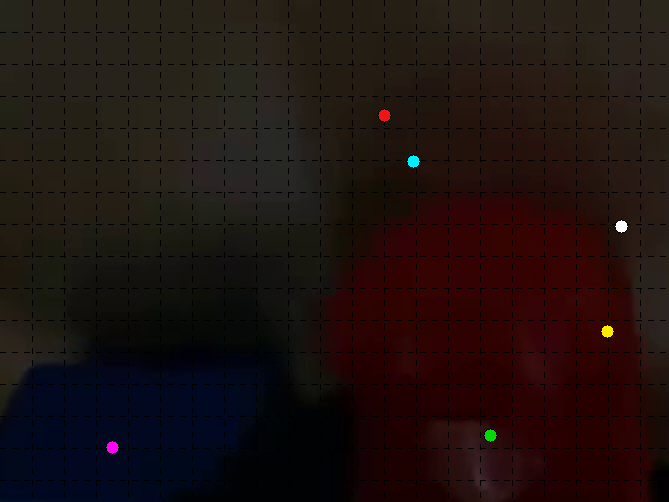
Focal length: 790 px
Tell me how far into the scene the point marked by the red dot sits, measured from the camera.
7.6 cm

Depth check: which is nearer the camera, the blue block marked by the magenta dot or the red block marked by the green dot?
the red block

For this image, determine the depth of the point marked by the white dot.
8.0 cm

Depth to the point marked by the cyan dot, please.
8.0 cm

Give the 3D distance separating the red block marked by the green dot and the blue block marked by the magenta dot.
4.6 cm

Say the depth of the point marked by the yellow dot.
7.3 cm

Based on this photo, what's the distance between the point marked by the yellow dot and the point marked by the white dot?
1.3 cm

